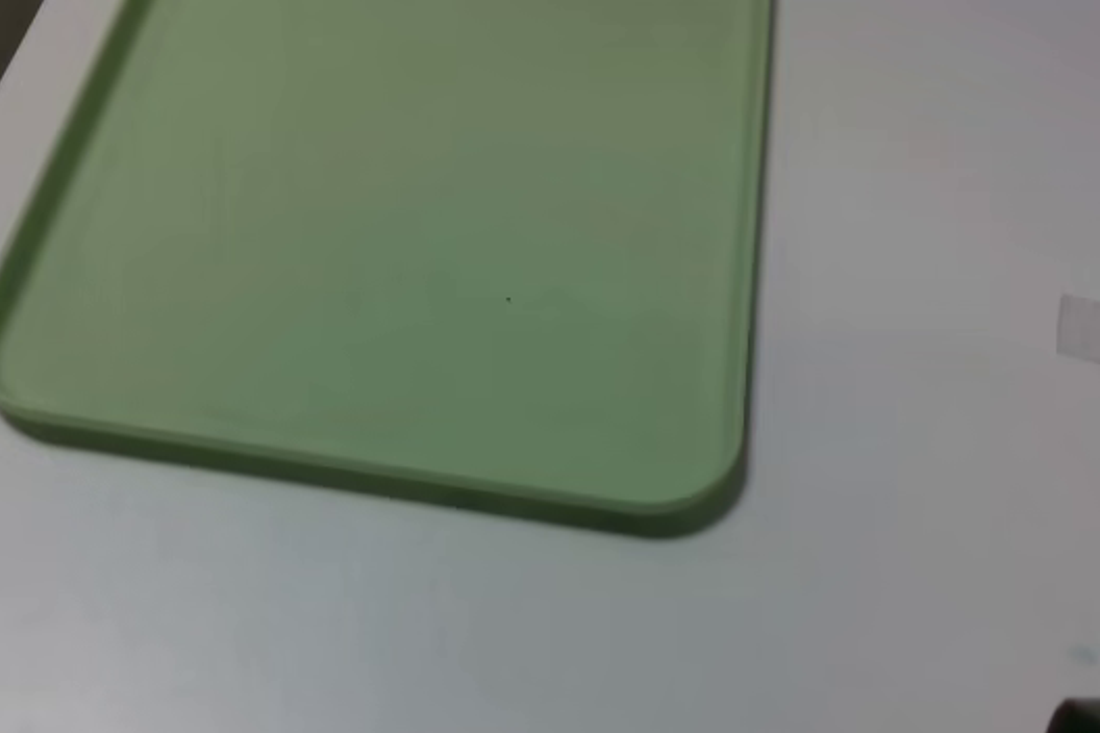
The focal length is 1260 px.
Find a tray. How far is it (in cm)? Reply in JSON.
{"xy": [415, 248], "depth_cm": 45.3}
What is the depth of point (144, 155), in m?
0.48
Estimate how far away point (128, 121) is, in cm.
48.8
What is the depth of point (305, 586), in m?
0.39
